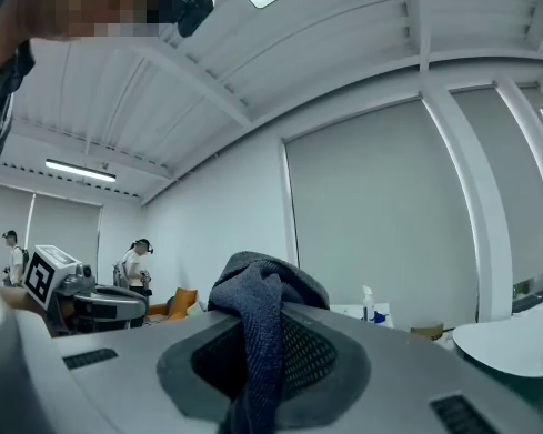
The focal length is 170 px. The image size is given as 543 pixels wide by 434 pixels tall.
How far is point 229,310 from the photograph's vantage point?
9.1 cm

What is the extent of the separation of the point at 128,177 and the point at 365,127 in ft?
13.042

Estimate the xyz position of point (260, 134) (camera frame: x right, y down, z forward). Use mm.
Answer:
(-132, -982, 1886)

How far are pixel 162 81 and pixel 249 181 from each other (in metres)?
1.377

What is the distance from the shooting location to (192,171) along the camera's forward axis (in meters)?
2.595

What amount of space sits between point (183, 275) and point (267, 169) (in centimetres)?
195.4

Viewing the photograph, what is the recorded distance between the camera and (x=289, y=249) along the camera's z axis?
148.3 cm

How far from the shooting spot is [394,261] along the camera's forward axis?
111.1 cm

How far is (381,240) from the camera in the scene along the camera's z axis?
1195mm

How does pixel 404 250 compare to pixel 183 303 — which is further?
pixel 183 303

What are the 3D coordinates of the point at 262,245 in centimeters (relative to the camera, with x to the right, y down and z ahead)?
(-8.6, 27.9, 159.5)

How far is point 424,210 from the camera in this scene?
3.410 ft

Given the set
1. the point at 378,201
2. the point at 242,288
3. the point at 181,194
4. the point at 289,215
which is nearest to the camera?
the point at 242,288

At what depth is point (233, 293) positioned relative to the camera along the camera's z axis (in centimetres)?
9.5

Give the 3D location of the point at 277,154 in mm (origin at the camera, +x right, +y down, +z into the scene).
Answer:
(58, -651, 1693)

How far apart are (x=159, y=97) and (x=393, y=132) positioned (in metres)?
2.334

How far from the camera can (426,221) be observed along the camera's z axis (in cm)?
101.9

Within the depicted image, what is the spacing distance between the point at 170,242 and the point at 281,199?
7.326 ft

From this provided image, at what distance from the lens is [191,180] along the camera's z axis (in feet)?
8.404

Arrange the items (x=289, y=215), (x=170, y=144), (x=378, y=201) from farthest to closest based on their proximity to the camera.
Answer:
1. (x=170, y=144)
2. (x=289, y=215)
3. (x=378, y=201)

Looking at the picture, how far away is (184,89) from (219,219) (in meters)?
1.489

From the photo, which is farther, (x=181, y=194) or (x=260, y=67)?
(x=181, y=194)

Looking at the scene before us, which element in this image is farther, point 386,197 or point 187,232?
point 187,232
